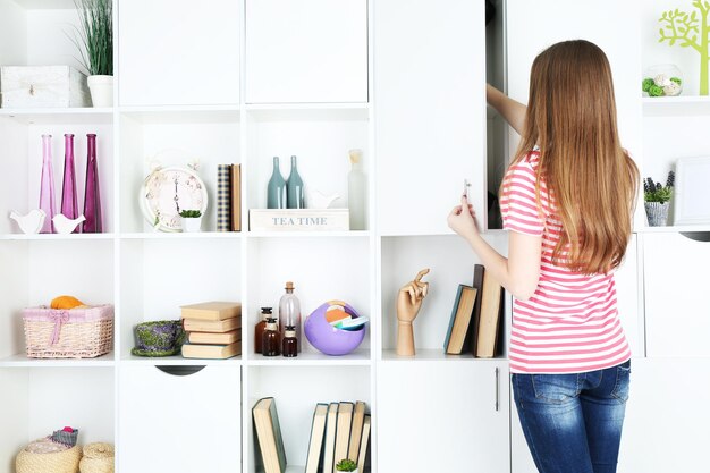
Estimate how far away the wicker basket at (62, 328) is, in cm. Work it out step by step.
Edge pixels: (23, 334), (113, 330)
Real size ≈ 32.7 cm
Size in the image = √((113 − 23)² + (334 − 330)²) = 90 px
Focal length ≈ 660 px
Depth = focal length × real size / size in the image = 660 × 32.7 / 90 = 239.8 cm
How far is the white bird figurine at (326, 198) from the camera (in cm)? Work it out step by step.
Edge pixels: (307, 194), (340, 198)
Real size ≈ 12.5 cm
Size in the image = √((340 − 307)² + (198 − 194)²) = 33 px
Depth = focal length × real size / size in the image = 660 × 12.5 / 33 = 250.0 cm
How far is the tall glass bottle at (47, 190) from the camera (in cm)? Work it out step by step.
Edge pixels: (47, 134), (46, 232)
Real size ≈ 37.6 cm
Size in the image = √((47 − 46)² + (232 − 134)²) = 98 px
Depth = focal length × real size / size in the image = 660 × 37.6 / 98 = 253.2 cm
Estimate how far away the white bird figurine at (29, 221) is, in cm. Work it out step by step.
Edge pixels: (9, 217), (46, 217)
Real size ≈ 13.5 cm
Size in the image = 46 − 9 = 37 px
Depth = focal length × real size / size in the image = 660 × 13.5 / 37 = 240.8 cm
